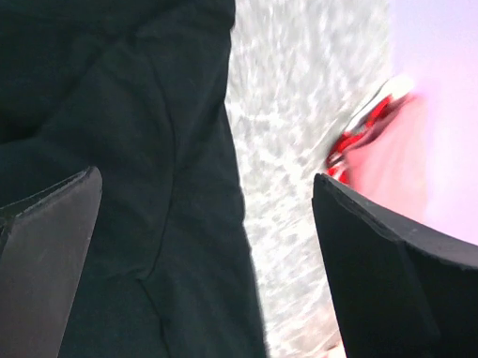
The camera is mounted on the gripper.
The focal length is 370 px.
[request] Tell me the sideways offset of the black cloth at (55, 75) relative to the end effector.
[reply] left 11 centimetres
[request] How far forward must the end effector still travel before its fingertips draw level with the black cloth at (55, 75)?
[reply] 11 centimetres
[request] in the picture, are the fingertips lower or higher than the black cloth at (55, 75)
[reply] lower
